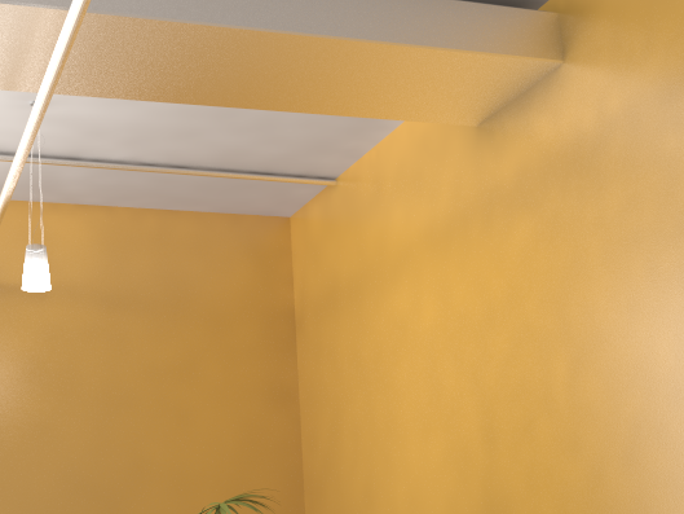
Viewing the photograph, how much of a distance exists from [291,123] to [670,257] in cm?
345

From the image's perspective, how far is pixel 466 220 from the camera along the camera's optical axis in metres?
7.25

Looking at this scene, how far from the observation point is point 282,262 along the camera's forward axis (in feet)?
33.3

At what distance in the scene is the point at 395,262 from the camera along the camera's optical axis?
26.9ft

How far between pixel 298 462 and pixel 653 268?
4956 mm

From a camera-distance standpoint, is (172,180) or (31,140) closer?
(31,140)

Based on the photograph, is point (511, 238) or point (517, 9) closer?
point (517, 9)

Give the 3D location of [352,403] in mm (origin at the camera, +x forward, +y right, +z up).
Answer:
(8811, 80, -1129)

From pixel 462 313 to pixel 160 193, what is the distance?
128 inches

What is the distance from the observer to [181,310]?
382 inches

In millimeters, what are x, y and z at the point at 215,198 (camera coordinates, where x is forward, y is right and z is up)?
(9657, -1057, 483)

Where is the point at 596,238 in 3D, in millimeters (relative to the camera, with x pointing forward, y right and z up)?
(5927, 1323, 94)

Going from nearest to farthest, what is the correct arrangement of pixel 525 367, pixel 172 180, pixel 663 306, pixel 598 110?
1. pixel 663 306
2. pixel 598 110
3. pixel 525 367
4. pixel 172 180

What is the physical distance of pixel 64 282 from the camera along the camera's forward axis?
30.8 feet

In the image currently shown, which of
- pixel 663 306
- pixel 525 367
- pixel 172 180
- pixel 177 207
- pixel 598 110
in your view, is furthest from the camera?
pixel 177 207

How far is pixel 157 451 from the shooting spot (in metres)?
9.31

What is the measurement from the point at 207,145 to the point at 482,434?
303 centimetres

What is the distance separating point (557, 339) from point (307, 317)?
12.7 feet

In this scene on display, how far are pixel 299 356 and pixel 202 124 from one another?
8.79ft

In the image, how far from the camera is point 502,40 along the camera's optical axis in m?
6.17

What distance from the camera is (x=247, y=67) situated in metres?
6.05

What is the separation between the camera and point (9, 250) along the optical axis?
9283 millimetres
